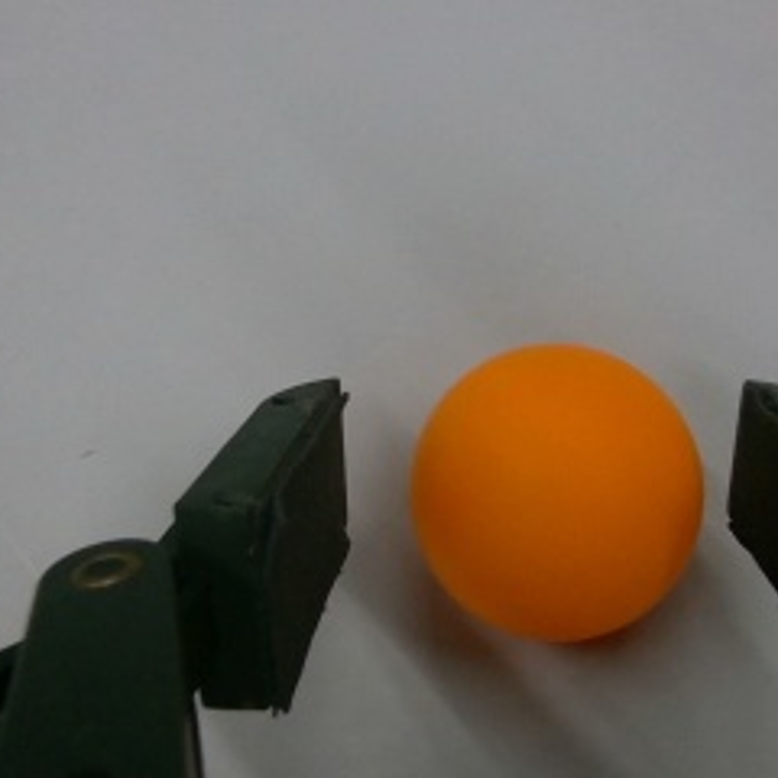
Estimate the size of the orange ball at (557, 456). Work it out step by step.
Actual size ≈ 3.8 cm
Endpoints: (557, 345), (557, 640)
Size in the image = 640 - 345 = 295 px
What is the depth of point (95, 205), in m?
0.131
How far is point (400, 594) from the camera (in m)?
0.110
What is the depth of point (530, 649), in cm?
10.8
